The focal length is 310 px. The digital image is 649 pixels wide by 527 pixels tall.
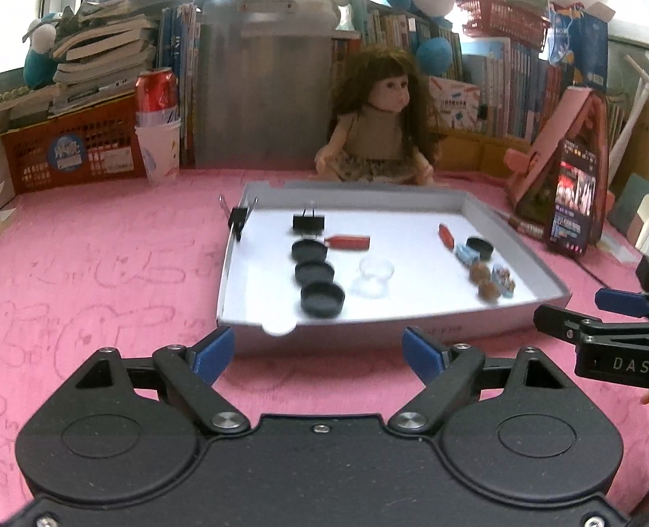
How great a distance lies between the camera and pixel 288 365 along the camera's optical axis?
19.8 centimetres

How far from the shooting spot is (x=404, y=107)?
42.7 centimetres

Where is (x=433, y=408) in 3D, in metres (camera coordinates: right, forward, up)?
(0.026, 0.064, -0.034)

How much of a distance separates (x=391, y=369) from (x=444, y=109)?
513 mm

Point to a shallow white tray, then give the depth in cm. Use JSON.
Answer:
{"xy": [543, 279], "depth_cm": 26.4}

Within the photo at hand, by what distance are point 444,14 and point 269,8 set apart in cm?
38.0

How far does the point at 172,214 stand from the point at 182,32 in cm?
31.9

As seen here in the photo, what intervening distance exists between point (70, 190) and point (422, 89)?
2.100 ft

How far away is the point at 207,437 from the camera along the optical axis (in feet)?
0.185

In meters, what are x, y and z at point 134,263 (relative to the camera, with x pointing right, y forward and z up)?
(-0.191, 0.271, -0.001)

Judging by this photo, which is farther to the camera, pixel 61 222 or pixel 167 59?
pixel 167 59

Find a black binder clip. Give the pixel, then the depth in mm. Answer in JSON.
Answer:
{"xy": [307, 223], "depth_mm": 321}

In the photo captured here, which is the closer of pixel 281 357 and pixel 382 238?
pixel 281 357

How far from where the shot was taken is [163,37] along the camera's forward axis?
0.361 m

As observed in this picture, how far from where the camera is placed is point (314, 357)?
0.204 meters

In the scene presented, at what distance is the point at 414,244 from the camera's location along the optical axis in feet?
1.102

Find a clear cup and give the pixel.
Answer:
(374,275)

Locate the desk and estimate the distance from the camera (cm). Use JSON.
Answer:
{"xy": [93, 258], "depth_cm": 26.9}

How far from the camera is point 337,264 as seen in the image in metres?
0.293

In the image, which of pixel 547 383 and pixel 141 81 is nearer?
pixel 547 383

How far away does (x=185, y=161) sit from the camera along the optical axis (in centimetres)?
48.2
